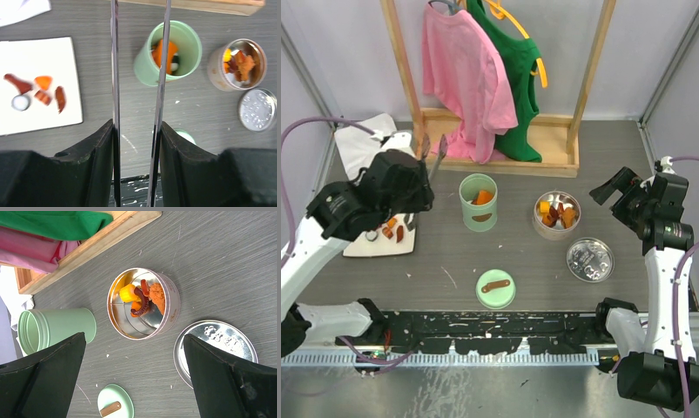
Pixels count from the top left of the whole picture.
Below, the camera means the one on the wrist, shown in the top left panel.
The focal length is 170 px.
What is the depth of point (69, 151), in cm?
7.8
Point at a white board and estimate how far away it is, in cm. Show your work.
Location: (39, 56)
Edge pixels: (35, 40), (41, 129)
Size in pixels = √((41 - 35)² + (129 - 40)²) = 89 px
Physical size ≈ 21.1 cm
Distance = focal length · physical size / size in pixels = 170 · 21.1 / 89 = 40.3 cm
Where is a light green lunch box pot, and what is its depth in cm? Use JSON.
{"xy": [145, 64], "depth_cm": 34.8}
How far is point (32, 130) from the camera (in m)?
0.392
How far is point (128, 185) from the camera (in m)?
0.451
